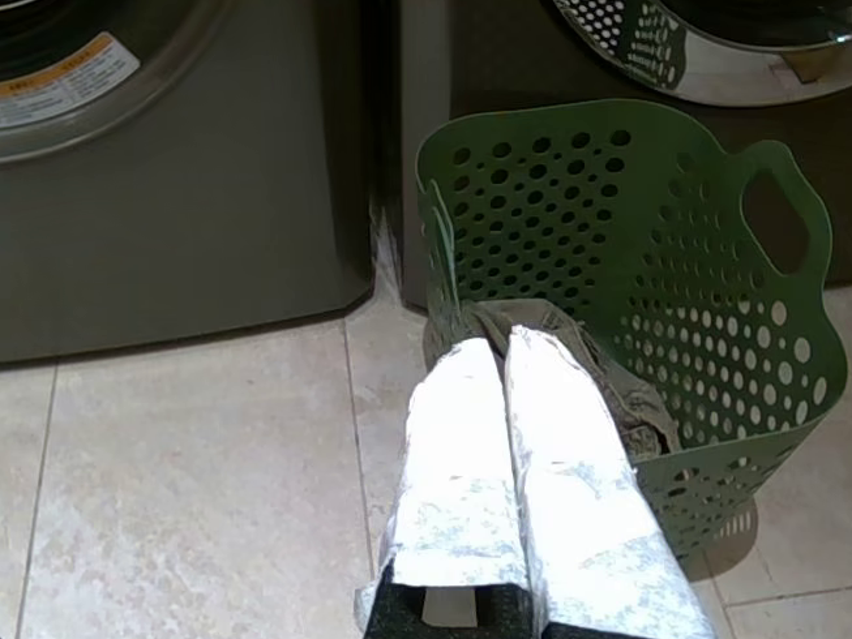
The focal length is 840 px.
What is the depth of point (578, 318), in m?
1.005
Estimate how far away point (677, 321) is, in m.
0.870
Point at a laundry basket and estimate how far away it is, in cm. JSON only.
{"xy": [581, 194], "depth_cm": 87.2}
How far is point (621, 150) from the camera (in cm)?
83.7
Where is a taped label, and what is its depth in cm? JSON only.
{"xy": [25, 101], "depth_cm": 75.2}
